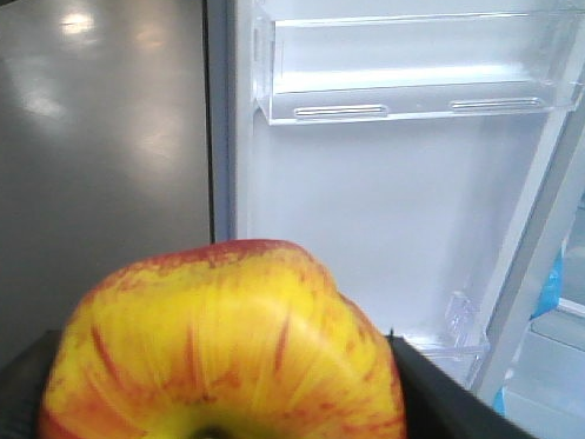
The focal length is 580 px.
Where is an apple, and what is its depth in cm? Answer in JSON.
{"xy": [221, 396], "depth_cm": 8.7}
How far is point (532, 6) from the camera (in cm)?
52.6
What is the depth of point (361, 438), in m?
0.087
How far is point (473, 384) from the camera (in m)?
0.799
